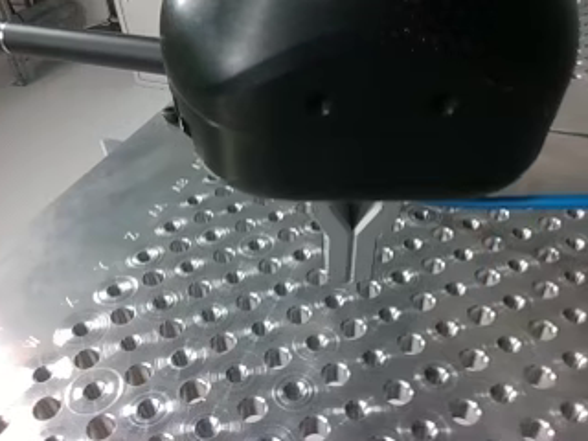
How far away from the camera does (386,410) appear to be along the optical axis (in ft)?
0.54

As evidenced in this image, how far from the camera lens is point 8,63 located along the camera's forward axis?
2.04 metres

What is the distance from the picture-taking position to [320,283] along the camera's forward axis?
8.23 inches

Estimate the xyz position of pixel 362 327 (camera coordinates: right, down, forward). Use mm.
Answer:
(24, 37, 191)

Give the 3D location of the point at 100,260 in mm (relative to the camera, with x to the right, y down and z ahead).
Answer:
(-78, 16, 226)

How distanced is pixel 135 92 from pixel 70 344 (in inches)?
72.76

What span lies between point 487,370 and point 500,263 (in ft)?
0.17

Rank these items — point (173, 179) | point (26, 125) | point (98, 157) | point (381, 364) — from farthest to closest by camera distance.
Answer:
point (26, 125)
point (98, 157)
point (173, 179)
point (381, 364)

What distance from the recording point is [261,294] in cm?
20.6

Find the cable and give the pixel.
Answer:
[554, 199]

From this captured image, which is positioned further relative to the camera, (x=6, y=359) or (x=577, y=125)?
(x=577, y=125)

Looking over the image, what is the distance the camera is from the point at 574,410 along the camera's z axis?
0.16 meters

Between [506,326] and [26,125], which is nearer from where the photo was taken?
[506,326]

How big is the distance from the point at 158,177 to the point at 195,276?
76mm

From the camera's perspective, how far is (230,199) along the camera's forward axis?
0.25 metres

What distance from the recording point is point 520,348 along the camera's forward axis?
181 millimetres

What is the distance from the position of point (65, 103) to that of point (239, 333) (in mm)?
1891

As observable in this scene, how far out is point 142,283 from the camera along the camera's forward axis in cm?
21.4
